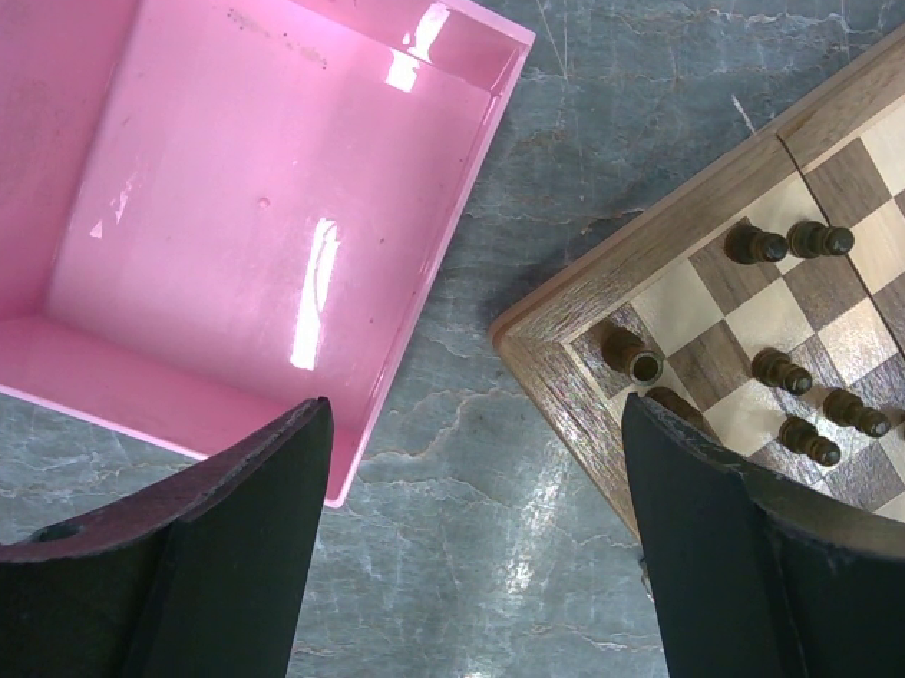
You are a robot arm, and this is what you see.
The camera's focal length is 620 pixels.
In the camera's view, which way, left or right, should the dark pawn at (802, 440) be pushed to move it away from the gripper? Right.
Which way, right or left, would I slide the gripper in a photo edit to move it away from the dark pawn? Left.
